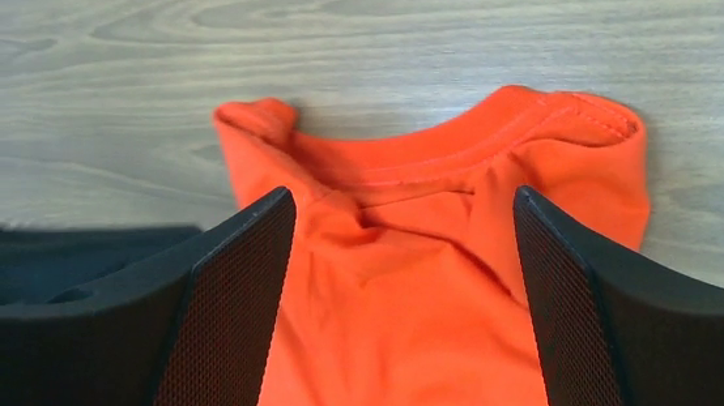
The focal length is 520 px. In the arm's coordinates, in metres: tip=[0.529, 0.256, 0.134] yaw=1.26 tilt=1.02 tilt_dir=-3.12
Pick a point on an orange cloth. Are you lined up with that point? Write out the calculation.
Orange cloth: at (405, 336)
Going straight down, the gripper lands at: (503, 185)
Error right in the image ≈ -0.063 m
Error up in the image ≈ -0.081 m
Image right, in the arm's axes = (cos(yaw), sin(yaw)) = (cos(1.26), sin(1.26)) = (0.306, 0.952)
Image up, in the arm's axes = (-sin(yaw), cos(yaw)) = (-0.952, 0.306)
Move = error right × image right + error up × image up = -0.063 × (0.306, 0.952) + (-0.081) × (-0.952, 0.306) = (0.058, -0.085) m
Goal = tip + move = (0.529, 0.256) + (0.058, -0.085) = (0.587, 0.171) m
Length of the move = √(0.058² + (-0.085)²) = 0.103 m
Lined up (within 0.02 m)? 0.103 ≥ 0.02, so no
